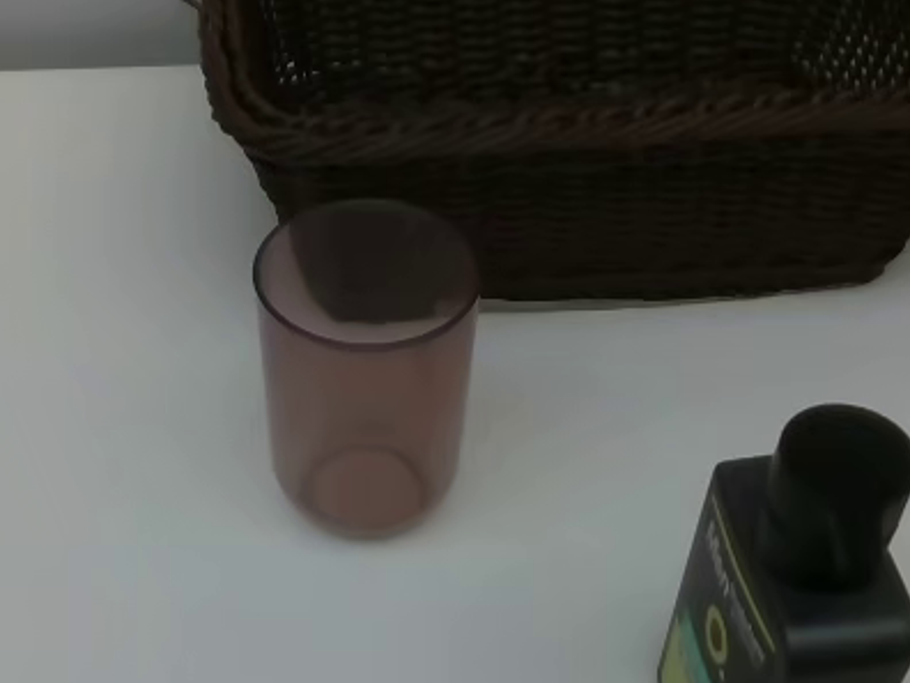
**Question:** Does the mauve cup measure less than 4.3 cm from side to side?
(A) No (B) Yes
**Answer:** (A) No

**Question:** The dark basket near x=633, y=127 is how far from the label near x=720, y=645?
(A) 18.6 cm (B) 38.1 cm (C) 9.1 cm
**Answer:** (A) 18.6 cm

**Question:** How long is the mauve cup in actual size?
(A) 10.9 cm (B) 6.6 cm
**Answer:** (A) 10.9 cm

